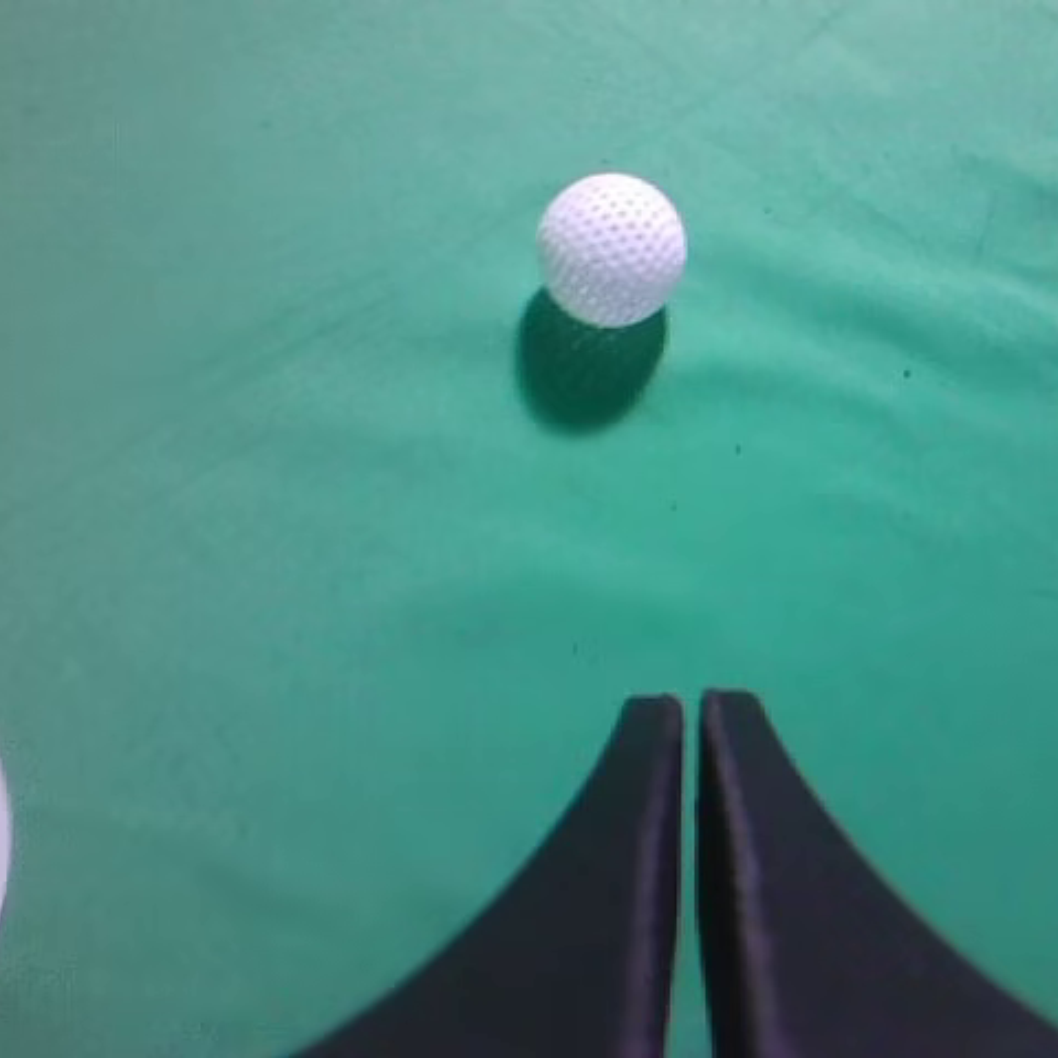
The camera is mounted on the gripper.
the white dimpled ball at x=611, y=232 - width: 38 mm
